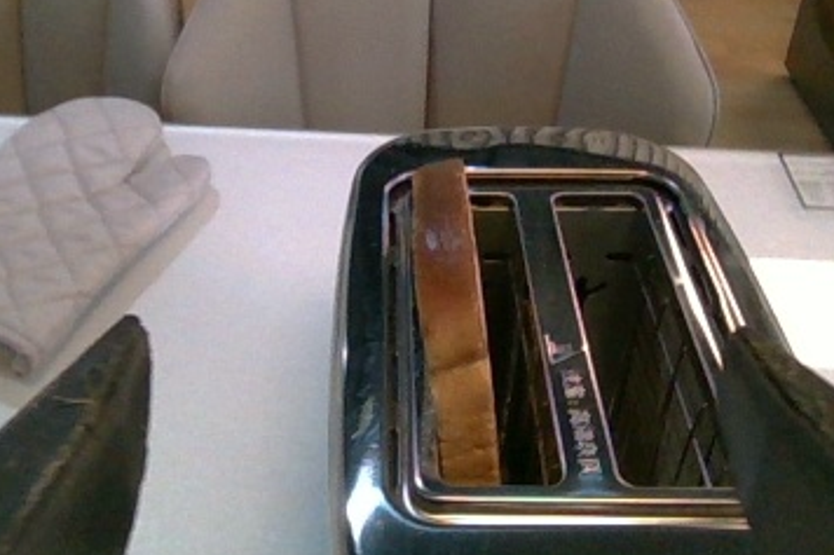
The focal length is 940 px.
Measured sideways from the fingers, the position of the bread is twenty-four millimetres to the right.
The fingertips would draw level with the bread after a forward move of one hundred ninety-four millimetres.
